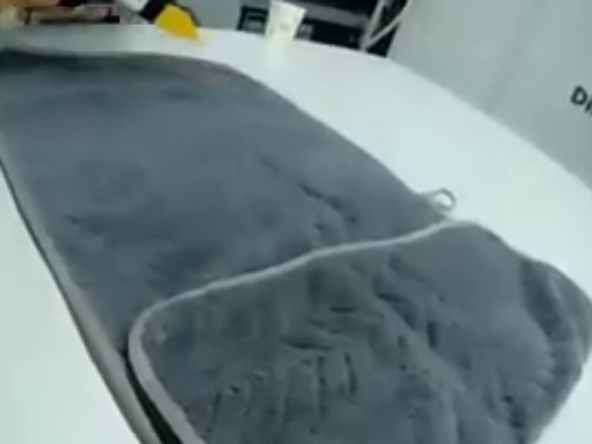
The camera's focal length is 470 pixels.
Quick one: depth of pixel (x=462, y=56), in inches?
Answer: The camera is 101.4 inches from pixel (x=462, y=56).
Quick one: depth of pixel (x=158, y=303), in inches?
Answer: The camera is 8.3 inches from pixel (x=158, y=303).
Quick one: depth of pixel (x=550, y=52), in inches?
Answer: The camera is 89.8 inches from pixel (x=550, y=52).
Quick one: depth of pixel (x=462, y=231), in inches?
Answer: The camera is 14.4 inches from pixel (x=462, y=231).
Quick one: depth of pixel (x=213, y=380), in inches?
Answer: The camera is 6.9 inches from pixel (x=213, y=380).
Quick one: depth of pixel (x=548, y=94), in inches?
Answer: The camera is 92.6 inches from pixel (x=548, y=94).
